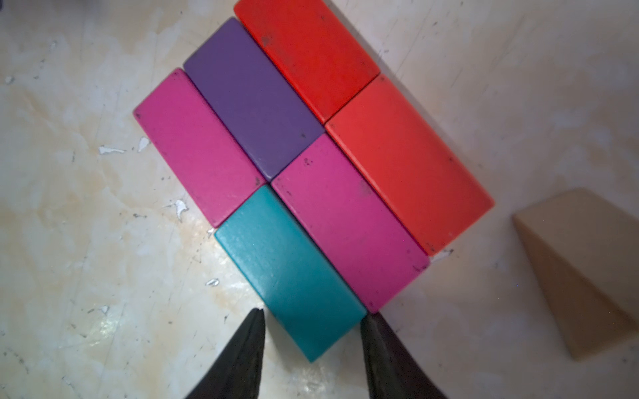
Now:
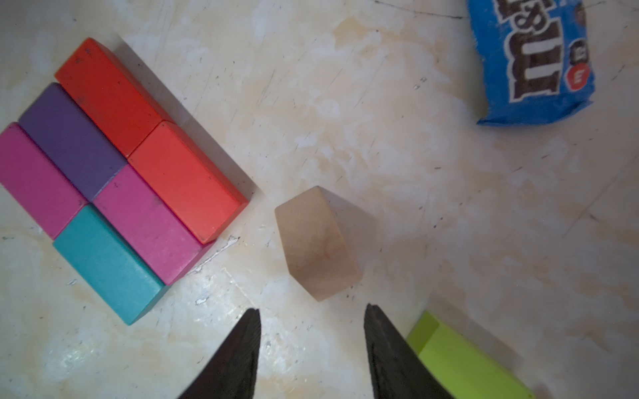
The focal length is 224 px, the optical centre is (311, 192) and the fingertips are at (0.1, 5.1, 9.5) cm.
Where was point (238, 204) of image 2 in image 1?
[485, 204]
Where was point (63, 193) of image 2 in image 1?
[234, 165]
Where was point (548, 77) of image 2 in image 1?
out of view
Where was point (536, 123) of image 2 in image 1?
out of view
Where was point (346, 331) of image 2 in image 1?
out of view
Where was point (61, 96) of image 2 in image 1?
[241, 34]
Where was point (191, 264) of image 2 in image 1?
[405, 286]
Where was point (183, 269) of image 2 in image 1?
[395, 292]
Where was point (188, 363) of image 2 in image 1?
out of view
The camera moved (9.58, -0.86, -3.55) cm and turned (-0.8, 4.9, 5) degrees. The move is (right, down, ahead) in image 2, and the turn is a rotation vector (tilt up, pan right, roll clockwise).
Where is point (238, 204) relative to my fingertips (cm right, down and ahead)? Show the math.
Same point in image 1: (485, 204)
Lens distortion: small
Corrected for the turn = (485, 204) rotated by (0.8, -4.9, -5) degrees = (456, 187)
Parallax in x = 456 - 238 = 218 px
Pixels from centre = 456 - 311 = 145 px
Depth = (focal length × move right - pixels from centre × move ahead) / parallax = (224 × 9.58 - 145 × (-3.55)) / 218 = (2145.92 - (-514.75)) / 218 = 2660.67 / 218 = 12.2 cm
Right of the camera = (x - centre x) × depth / focal length = (238 - 311) × 12.2 / 224 = -4.0 cm
Down from the camera = (y - centre y) × depth / focal length = (204 - 192) × 12.2 / 224 = 0.7 cm
From the fingertips = (right, down, depth) - fingertips = (-4.0, 0.7, 12.2) - (0.1, 5.1, 9.5) = (-4.1, -4.4, 2.7) cm
If I closed now, would that point be between the fingertips? no
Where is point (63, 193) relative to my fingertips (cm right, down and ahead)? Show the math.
Same point in image 1: (234, 165)
Lens distortion: small
Corrected for the turn = (234, 165) rotated by (0.8, -4.9, -5) degrees = (209, 169)
Parallax in x = 209 - 63 = 146 px
Pixels from centre = 209 - 311 = -102 px
Depth = (focal length × move right - pixels from centre × move ahead) / parallax = (224 × 9.58 - (-102) × (-3.55)) / 146 = (2145.92 - 362.1) / 146 = 1783.82 / 146 = 12.2 cm
Right of the camera = (x - centre x) × depth / focal length = (63 - 311) × 12.2 / 224 = -13.5 cm
Down from the camera = (y - centre y) × depth / focal length = (193 - 192) × 12.2 / 224 = 0.1 cm
From the fingertips = (right, down, depth) - fingertips = (-13.5, 0.1, 12.2) - (0.1, 5.1, 9.5) = (-13.6, -5.0, 2.7) cm
If I closed now, would that point be between the fingertips? no
